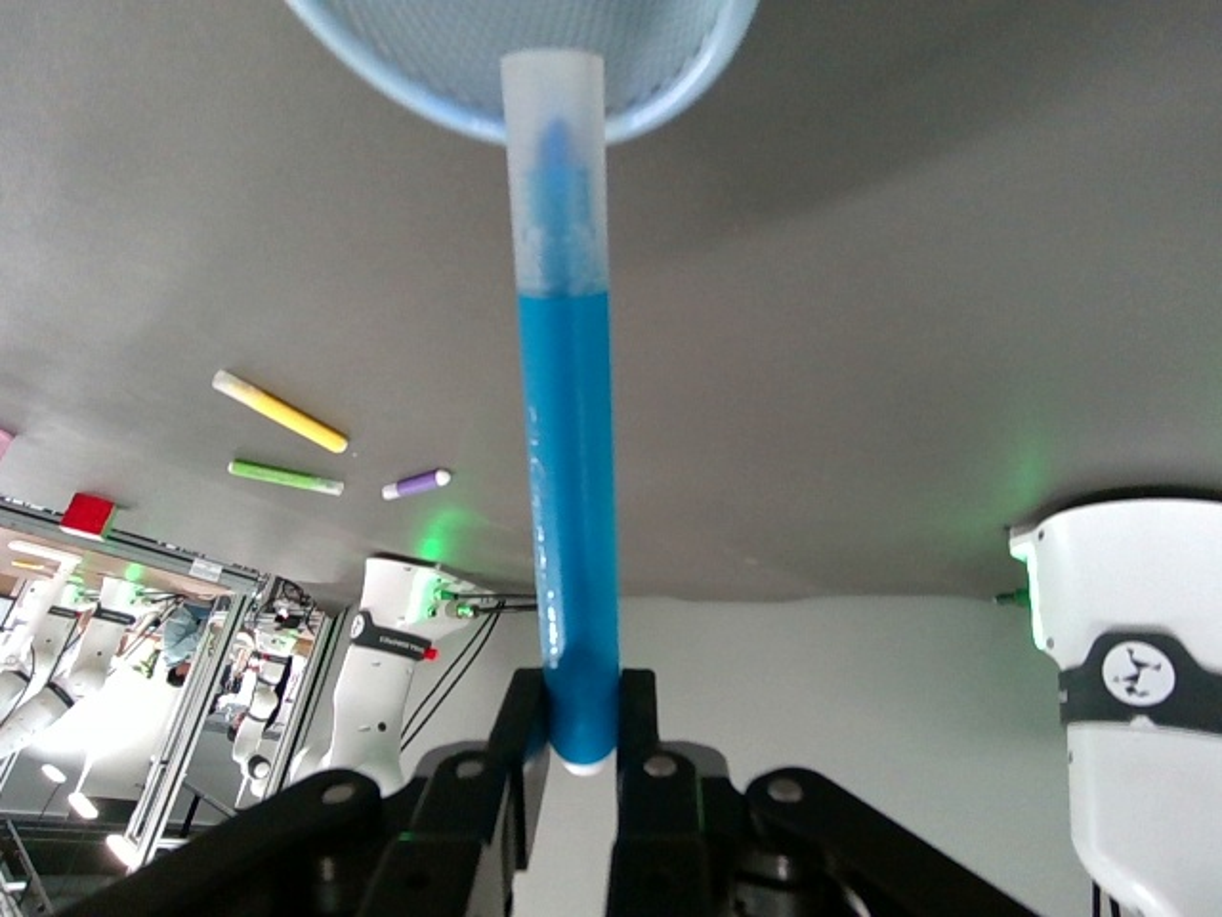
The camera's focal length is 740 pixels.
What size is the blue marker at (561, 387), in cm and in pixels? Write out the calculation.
Physical span ≈ 14.0 cm
Edge pixels: (551, 50), (574, 770)
Apparent span = sqrt((574 - 551)^2 + (770 - 50)^2) = 720 px
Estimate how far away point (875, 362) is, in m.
0.400
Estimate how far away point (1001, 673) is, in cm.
77.2
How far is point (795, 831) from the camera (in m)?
0.101
